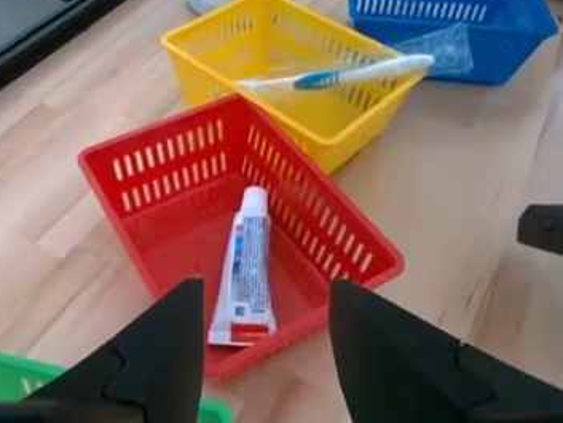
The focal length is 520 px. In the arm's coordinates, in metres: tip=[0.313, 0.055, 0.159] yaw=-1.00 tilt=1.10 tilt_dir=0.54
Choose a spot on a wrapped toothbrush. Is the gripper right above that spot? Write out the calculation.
Wrapped toothbrush: at (337, 77)
Going straight down, the gripper lands: below the image
Offset right in the image ≈ 0.072 m
Offset up in the image ≈ 0.250 m
Image right, in the arm's axes = (cos(yaw), sin(yaw)) = (cos(-1.00), sin(-1.00)) = (0.540, -0.841)
Image up, in the arm's axes = (-sin(yaw), cos(yaw)) = (0.841, 0.540)
Move = offset right × image right + offset up × image up = 0.072 × (0.540, -0.841) + 0.250 × (0.841, 0.540) = (0.249, 0.074) m
New position = tip + move = (0.313, 0.055) + (0.249, 0.074) = (0.562, 0.129) m
Distance to move = √(0.249² + 0.074²) = 0.260 m
Lined up (within 0.02 m)? 0.260 ≥ 0.02, so no
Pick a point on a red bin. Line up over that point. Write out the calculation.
Red bin: at (235, 221)
Going straight down, the gripper lands: below the image
Offset right in the image ≈ 0.002 m
Offset up in the image ≈ 0.146 m
Image right, in the arm's axes = (cos(yaw), sin(yaw)) = (cos(-1.00), sin(-1.00)) = (0.540, -0.841)
Image up, in the arm's axes = (-sin(yaw), cos(yaw)) = (0.841, 0.540)
Move = offset right × image right + offset up × image up = 0.002 × (0.540, -0.841) + 0.146 × (0.841, 0.540) = (0.124, 0.077) m
New position = tip + move = (0.313, 0.055) + (0.124, 0.077) = (0.437, 0.132) m
Distance to move = √(0.124² + 0.077²) = 0.146 m
Lined up to begin with (within 0.02 m)? 0.146 ≥ 0.02, so no
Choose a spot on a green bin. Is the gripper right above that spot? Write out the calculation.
Green bin: at (3, 388)
Going straight down, the gripper lands: below the image
Offset right in the image ≈ -0.097 m
Offset up in the image ≈ 0.034 m
Image right, in the arm's axes = (cos(yaw), sin(yaw)) = (cos(-1.00), sin(-1.00)) = (0.540, -0.841)
Image up, in the arm's axes = (-sin(yaw), cos(yaw)) = (0.841, 0.540)
Move = offset right × image right + offset up × image up = -0.097 × (0.540, -0.841) + 0.034 × (0.841, 0.540) = (-0.024, 0.100) m
New position = tip + move = (0.313, 0.055) + (-0.024, 0.100) = (0.289, 0.155) m
Distance to move = √((-0.024)² + 0.100²) = 0.103 m
Lined up (within 0.02 m)? 0.103 ≥ 0.02, so no
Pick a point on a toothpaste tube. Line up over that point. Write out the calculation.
Toothpaste tube: at (248, 270)
Going straight down, the gripper lands: below the image
Offset right in the image ≈ 0.009 m
Offset up in the image ≈ 0.112 m
Image right, in the arm's axes = (cos(yaw), sin(yaw)) = (cos(-1.00), sin(-1.00)) = (0.540, -0.841)
Image up, in the arm's axes = (-sin(yaw), cos(yaw)) = (0.841, 0.540)
Move = offset right × image right + offset up × image up = 0.009 × (0.540, -0.841) + 0.112 × (0.841, 0.540) = (0.099, 0.053) m
New position = tip + move = (0.313, 0.055) + (0.099, 0.053) = (0.412, 0.108) m
Distance to move = √(0.099² + 0.053²) = 0.112 m
Lined up to begin with (within 0.02 m)? 0.112 ≥ 0.02, so no
